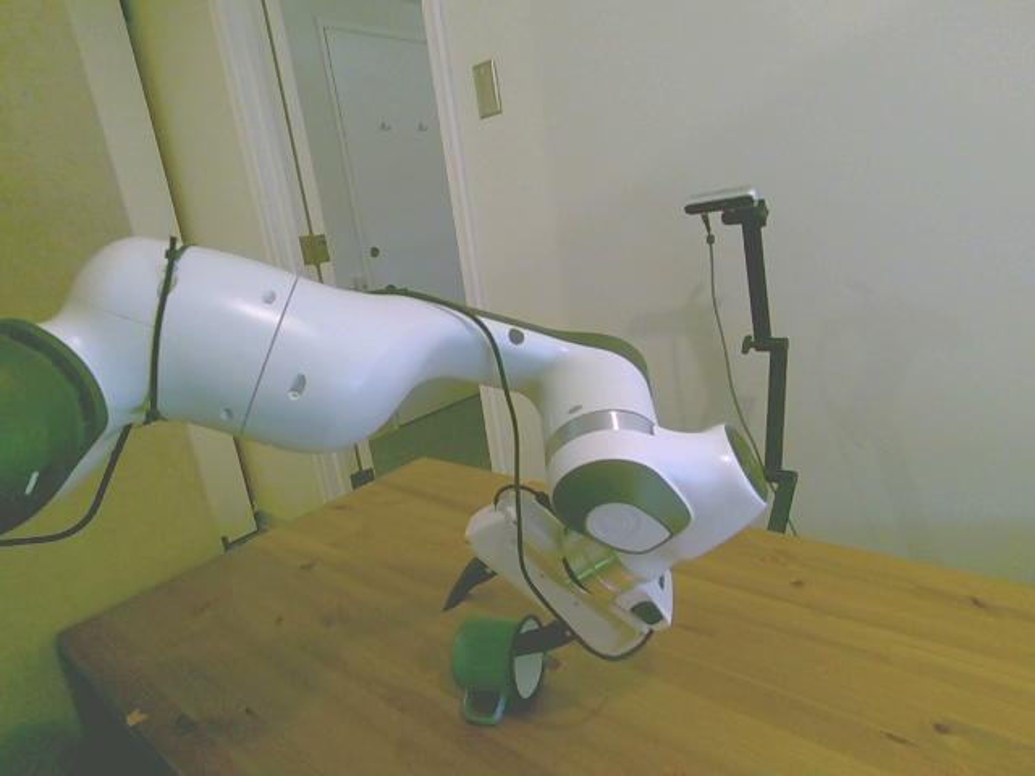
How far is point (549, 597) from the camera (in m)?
0.610
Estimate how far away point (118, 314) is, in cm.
34.0
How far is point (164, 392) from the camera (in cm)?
35.6
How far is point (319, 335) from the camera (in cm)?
37.6
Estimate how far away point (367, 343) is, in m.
0.393
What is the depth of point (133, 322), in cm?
34.1
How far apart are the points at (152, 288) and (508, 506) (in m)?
0.340
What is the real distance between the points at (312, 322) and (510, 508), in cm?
27.1
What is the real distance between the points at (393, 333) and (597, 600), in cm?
33.8
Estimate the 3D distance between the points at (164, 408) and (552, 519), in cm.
33.5
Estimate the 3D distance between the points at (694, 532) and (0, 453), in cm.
43.5
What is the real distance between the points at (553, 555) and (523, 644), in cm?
14.6
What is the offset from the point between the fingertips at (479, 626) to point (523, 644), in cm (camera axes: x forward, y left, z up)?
-1.2, -4.6, -1.4
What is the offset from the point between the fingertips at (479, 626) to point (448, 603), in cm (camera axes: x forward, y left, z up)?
-2.4, 3.0, 3.2
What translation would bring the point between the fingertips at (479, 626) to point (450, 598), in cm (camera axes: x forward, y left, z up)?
-2.2, 2.9, 3.6
